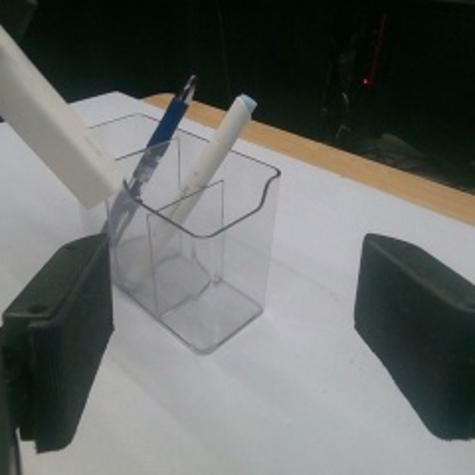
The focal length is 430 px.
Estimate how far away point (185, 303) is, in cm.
24.3
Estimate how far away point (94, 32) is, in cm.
109.0
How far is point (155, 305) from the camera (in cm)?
27.1
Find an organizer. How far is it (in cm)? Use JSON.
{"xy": [189, 264], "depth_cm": 22.1}
